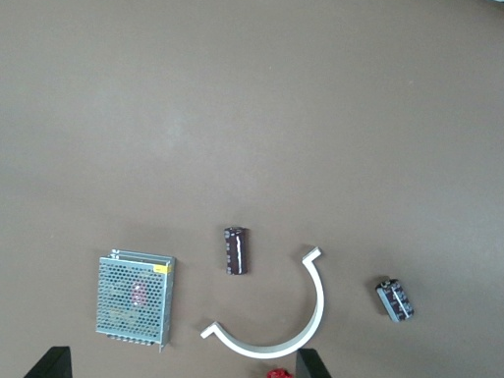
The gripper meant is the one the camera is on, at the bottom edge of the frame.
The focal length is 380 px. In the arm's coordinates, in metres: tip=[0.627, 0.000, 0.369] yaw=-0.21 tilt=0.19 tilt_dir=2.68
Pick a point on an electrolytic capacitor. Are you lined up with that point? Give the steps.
Electrolytic capacitor: at (235, 251)
Spot straight below the gripper: (250, 258)
Error right in the image ≈ -0.018 m
Error up in the image ≈ 0.012 m
Image right, in the arm's axes = (cos(yaw), sin(yaw)) = (cos(-0.21), sin(-0.21)) = (0.978, -0.208)
Image up, in the arm's axes = (-sin(yaw), cos(yaw)) = (0.208, 0.978)
Move = error right × image right + error up × image up = -0.018 × (0.978, -0.208) + 0.012 × (0.208, 0.978) = (-0.015, 0.015) m
Target = tip + move = (0.627, 0.000) + (-0.015, 0.015) = (0.612, 0.015) m
Length of the move = √((-0.015)² + 0.015²) = 0.021 m
Lined up (within 0.02 m)? 0.021 ≥ 0.02, so no
